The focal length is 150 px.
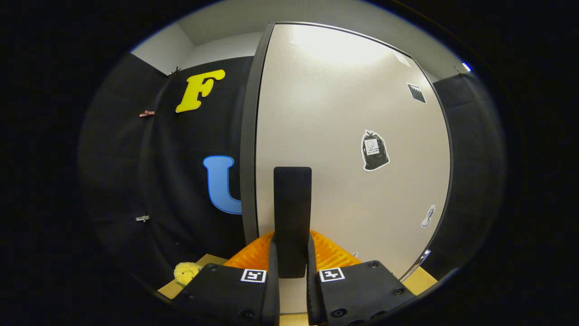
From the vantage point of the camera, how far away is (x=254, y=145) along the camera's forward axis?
5.87 inches

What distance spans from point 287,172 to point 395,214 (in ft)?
0.55

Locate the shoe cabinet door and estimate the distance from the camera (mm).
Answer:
(344, 136), 152 mm

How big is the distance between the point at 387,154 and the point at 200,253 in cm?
94.5

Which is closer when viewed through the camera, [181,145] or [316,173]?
[316,173]

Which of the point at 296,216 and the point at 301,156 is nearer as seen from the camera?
the point at 296,216

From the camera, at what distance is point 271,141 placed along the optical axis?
0.15 metres

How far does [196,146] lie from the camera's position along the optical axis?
1.960 ft

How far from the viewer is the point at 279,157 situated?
0.15m

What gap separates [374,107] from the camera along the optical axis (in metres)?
0.15

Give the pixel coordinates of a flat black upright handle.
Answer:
(292,199)

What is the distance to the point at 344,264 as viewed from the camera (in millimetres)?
76

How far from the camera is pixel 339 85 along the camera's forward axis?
0.15 metres

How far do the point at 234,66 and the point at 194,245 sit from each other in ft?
3.92

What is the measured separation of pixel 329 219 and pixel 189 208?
2.319ft

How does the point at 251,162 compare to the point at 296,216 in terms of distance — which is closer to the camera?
the point at 296,216

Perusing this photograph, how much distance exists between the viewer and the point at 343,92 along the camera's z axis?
0.15 m

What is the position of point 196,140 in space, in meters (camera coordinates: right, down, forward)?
(-0.471, -0.161, 0.598)

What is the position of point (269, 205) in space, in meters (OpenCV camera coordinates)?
(-0.025, 0.044, 0.149)
